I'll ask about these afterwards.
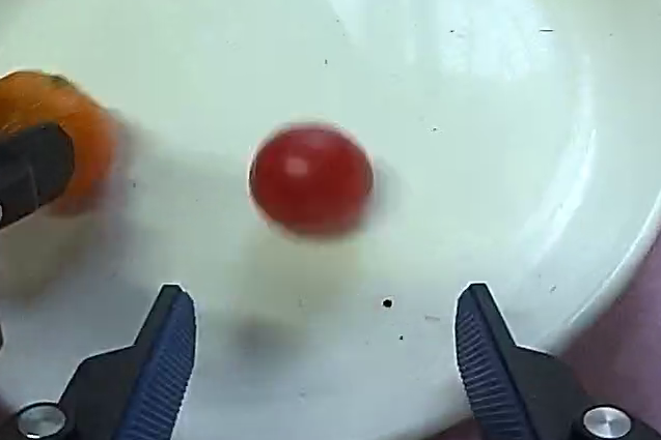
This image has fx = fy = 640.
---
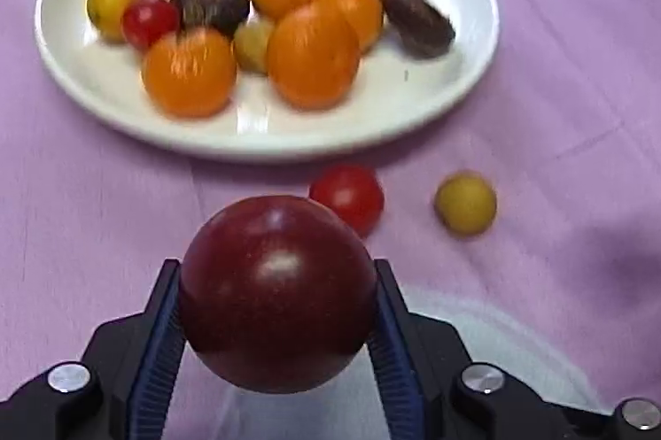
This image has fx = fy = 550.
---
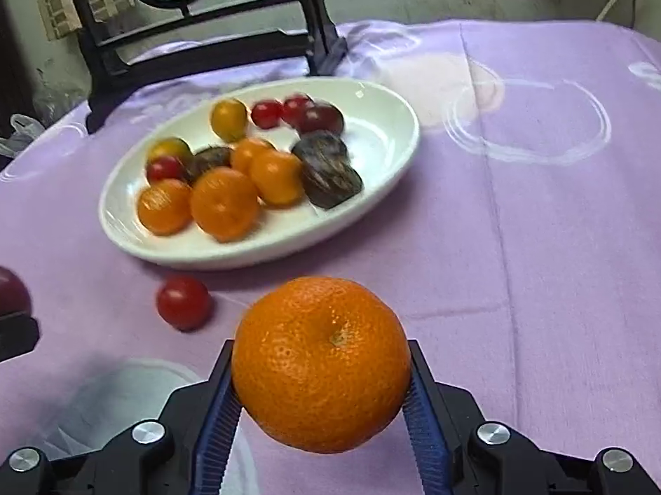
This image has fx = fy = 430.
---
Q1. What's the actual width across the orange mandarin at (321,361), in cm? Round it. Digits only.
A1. 4

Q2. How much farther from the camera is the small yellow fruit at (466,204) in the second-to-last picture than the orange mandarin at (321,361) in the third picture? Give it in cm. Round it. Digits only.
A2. 12

